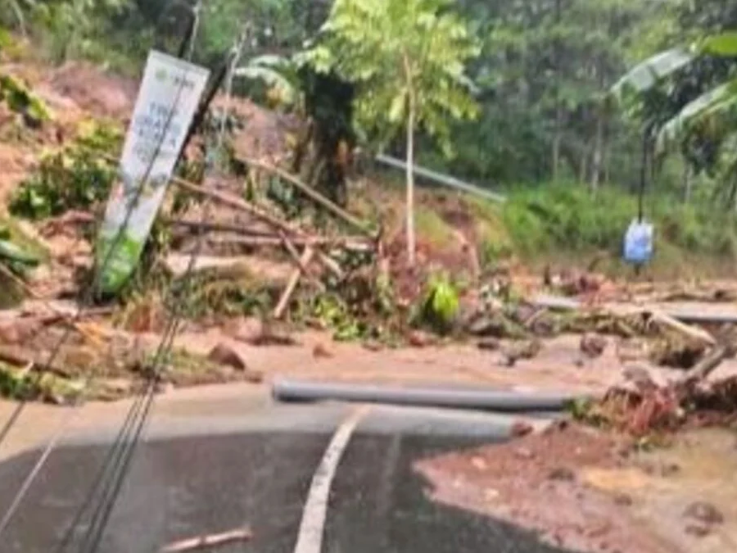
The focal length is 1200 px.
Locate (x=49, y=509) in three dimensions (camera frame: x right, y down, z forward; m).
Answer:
(-1.22, 0.89, 4.62)

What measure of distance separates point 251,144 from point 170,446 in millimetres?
12498

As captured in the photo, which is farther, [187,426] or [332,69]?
[332,69]

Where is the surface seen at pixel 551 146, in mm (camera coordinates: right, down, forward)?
(3833, -2727, 25139)

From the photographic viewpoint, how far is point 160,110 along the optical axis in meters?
8.71

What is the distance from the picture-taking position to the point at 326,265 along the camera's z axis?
1178 cm

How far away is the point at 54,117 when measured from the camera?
1475 cm

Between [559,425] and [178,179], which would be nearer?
[559,425]

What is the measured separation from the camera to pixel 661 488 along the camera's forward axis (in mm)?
5555

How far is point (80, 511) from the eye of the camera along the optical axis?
4608 mm

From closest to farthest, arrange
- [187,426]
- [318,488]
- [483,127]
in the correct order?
1. [318,488]
2. [187,426]
3. [483,127]

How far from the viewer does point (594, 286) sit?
54.5 feet

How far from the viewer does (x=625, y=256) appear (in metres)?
19.6

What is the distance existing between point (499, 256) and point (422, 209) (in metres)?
1.77

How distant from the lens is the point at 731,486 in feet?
18.3

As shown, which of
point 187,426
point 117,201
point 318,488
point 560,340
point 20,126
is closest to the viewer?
point 318,488

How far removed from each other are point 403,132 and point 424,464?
13733mm

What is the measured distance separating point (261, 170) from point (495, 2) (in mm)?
12538

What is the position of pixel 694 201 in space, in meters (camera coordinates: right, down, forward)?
(7.06, -1.61, 25.94)

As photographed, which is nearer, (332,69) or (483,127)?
(332,69)

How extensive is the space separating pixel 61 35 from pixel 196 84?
3.79m

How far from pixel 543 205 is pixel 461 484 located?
18.0 meters

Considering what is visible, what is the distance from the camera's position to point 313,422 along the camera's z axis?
677 cm
